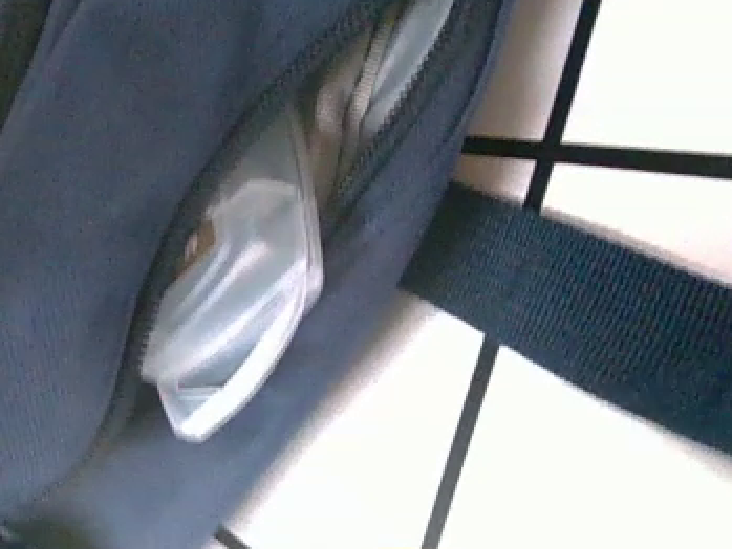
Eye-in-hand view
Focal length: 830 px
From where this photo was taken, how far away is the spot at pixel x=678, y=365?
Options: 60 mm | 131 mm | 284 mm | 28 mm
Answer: 131 mm
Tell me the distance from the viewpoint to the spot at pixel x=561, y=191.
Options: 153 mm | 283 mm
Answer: 153 mm
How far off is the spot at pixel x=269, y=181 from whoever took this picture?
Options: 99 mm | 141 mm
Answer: 141 mm
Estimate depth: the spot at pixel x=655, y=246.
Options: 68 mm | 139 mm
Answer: 139 mm
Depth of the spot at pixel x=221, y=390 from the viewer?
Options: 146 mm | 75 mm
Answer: 146 mm
